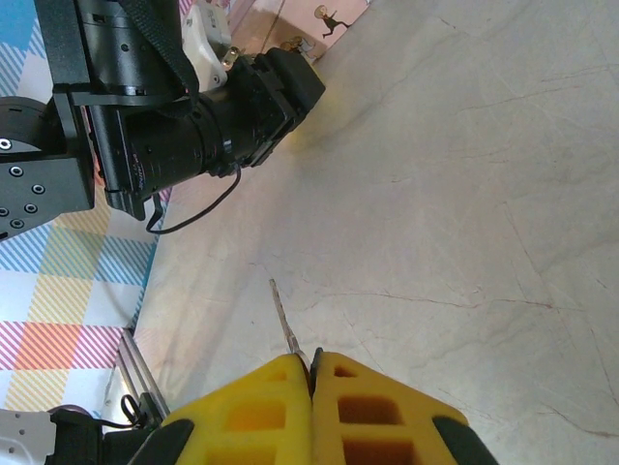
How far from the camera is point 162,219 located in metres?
0.699

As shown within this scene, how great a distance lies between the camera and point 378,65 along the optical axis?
0.310 metres

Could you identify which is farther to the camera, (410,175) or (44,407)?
(44,407)

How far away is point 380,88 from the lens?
0.302 m

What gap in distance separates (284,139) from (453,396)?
0.958 ft

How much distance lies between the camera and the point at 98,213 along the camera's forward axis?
693mm

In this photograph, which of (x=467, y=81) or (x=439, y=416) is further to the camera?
(x=467, y=81)

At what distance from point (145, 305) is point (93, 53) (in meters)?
0.561

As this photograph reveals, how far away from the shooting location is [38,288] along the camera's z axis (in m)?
0.663

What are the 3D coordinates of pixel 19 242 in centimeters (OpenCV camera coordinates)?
(-48.2, 1.5, 63.5)

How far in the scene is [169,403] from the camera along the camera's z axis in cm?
50.7

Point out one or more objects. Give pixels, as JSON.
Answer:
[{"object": "key", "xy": [283, 323]}]

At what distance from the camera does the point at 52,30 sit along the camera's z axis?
0.183 meters

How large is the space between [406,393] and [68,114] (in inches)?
8.55

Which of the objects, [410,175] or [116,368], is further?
[116,368]

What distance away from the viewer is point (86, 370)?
736mm

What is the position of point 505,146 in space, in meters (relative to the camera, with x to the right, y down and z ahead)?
(0.112, -0.049, 0.211)

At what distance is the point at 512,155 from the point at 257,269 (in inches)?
10.29
